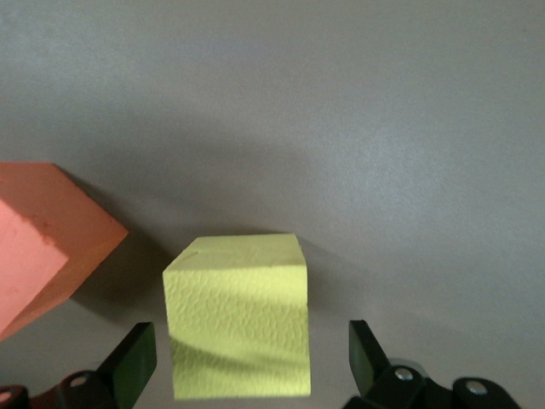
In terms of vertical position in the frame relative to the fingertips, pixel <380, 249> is further up.
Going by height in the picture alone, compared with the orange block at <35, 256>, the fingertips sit lower.
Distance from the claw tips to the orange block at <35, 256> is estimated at 10.2 centimetres.
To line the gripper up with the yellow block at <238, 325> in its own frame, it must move 1.6 centimetres up.
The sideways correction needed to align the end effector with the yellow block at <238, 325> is 0.4 centimetres to the left.
